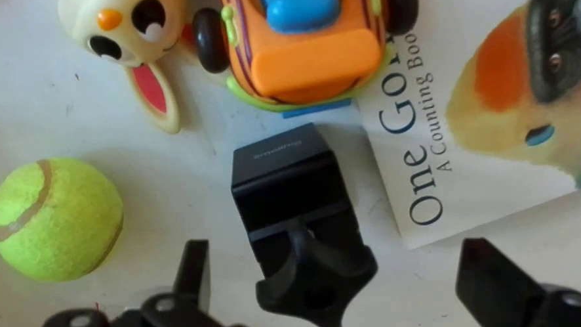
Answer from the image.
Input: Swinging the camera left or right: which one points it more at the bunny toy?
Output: left
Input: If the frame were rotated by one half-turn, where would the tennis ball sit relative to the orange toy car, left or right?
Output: right
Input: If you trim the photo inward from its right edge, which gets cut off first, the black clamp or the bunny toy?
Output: the black clamp
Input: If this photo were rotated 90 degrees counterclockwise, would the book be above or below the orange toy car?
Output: above
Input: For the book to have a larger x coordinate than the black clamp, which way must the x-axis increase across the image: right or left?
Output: right
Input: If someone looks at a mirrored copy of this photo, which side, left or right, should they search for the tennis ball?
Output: right
